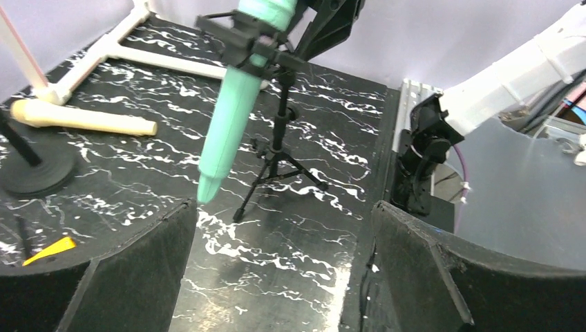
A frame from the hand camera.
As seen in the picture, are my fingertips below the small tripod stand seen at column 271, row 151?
yes
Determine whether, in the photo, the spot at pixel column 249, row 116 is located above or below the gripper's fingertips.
above
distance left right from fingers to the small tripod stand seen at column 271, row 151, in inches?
0.8 in left
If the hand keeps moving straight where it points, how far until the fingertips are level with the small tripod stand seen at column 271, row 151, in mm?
224 mm
